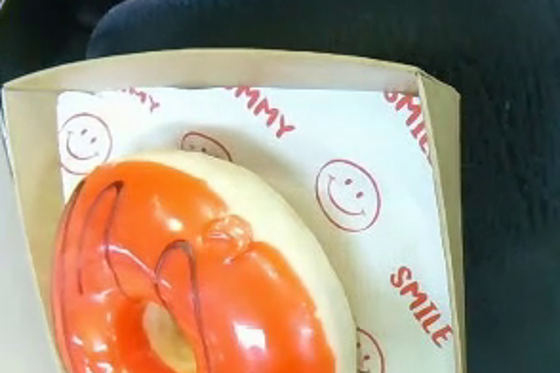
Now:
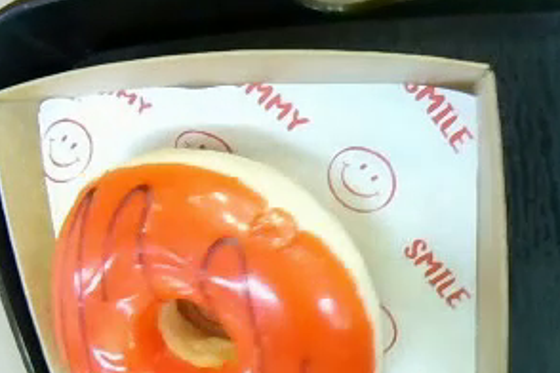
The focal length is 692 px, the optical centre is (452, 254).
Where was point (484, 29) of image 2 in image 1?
out of view
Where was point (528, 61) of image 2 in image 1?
out of view
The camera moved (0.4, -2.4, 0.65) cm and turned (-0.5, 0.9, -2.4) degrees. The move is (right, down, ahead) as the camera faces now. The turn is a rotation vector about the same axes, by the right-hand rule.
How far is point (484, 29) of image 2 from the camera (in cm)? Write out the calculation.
Match in image 1: out of view, so can't triangulate
Estimated depth ≈ 16.4 cm
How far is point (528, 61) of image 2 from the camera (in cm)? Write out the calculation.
Match in image 1: out of view, so can't triangulate
Estimated depth ≈ 16.7 cm
